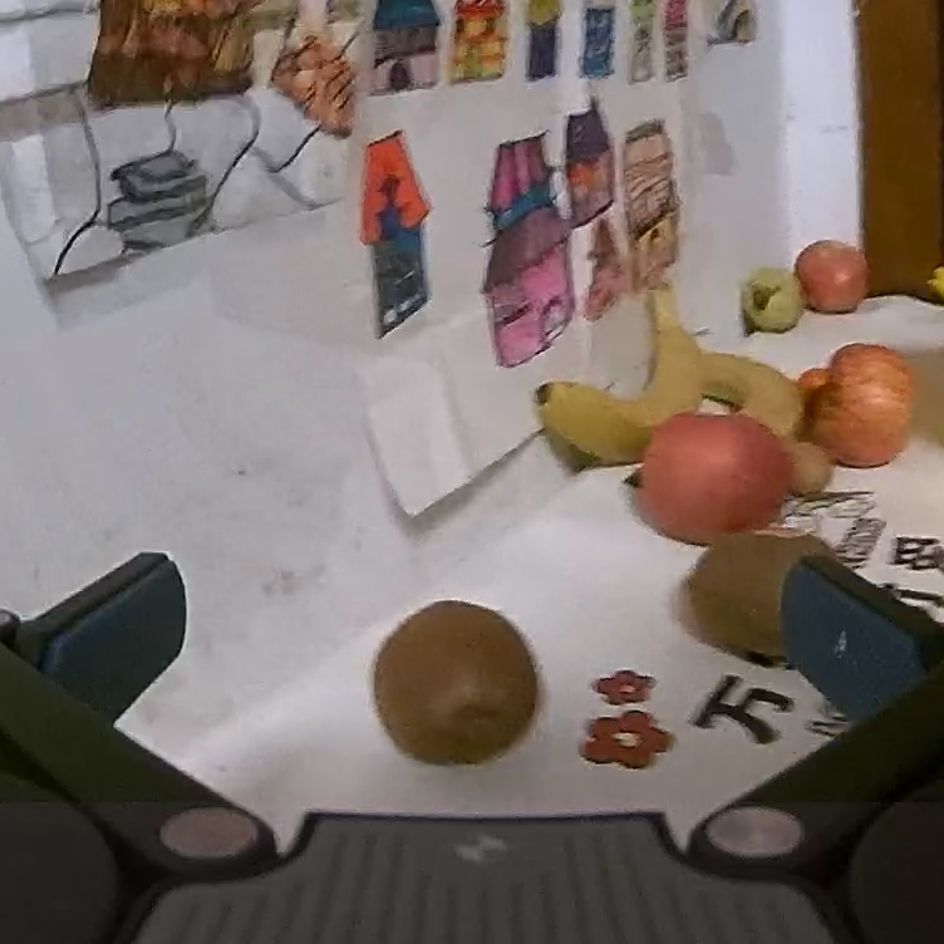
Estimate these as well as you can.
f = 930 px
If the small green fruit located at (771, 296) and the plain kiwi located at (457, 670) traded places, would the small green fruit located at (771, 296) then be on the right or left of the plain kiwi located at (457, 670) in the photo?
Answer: left
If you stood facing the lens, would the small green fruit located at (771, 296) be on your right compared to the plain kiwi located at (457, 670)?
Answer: no
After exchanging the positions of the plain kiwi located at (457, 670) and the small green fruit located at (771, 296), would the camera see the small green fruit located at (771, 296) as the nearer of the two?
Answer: yes
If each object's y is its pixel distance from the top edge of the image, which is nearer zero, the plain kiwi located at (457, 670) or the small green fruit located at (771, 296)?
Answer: the small green fruit
